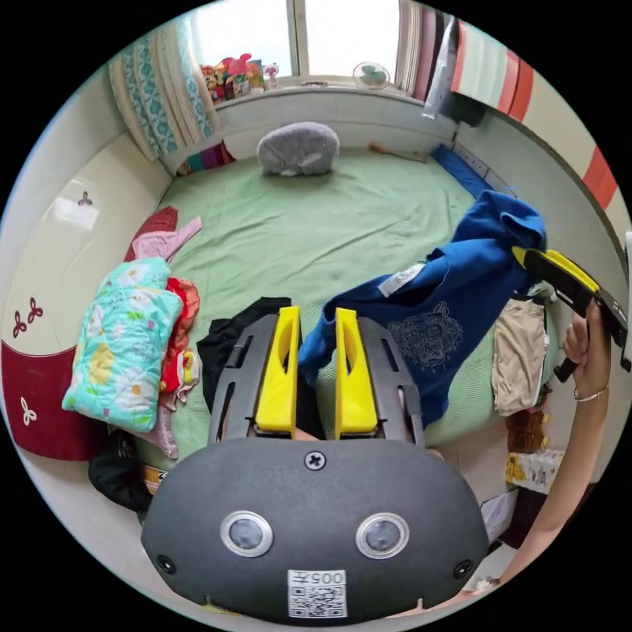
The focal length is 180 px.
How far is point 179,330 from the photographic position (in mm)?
462

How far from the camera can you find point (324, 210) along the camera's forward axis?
652 mm

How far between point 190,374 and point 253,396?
506 millimetres

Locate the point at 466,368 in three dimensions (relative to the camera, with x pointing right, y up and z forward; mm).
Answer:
(435, -148, 431)

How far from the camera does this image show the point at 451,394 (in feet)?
1.36

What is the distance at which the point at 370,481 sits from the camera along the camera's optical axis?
0.04 m

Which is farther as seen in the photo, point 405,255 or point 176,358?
point 405,255

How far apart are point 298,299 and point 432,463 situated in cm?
48.4

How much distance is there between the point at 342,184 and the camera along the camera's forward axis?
2.380ft

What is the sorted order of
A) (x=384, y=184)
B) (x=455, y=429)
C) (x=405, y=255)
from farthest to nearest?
(x=384, y=184) > (x=405, y=255) > (x=455, y=429)

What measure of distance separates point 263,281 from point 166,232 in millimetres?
566

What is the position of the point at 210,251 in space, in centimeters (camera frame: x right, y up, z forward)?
(-40.6, 25.2, 58.7)

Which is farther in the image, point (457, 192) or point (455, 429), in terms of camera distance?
point (457, 192)

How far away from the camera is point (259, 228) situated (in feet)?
2.02

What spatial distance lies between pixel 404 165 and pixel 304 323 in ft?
3.77

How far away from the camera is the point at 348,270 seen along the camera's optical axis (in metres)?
0.54

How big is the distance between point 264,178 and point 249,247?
1.633 feet

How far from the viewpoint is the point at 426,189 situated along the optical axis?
726 mm

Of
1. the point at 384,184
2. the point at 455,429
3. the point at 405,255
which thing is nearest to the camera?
the point at 455,429

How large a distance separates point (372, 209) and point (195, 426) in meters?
0.97

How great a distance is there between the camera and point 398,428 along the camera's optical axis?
0.06 m

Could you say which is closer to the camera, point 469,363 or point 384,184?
point 469,363

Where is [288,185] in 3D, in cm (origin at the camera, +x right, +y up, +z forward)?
(-14.4, 61.8, 72.0)
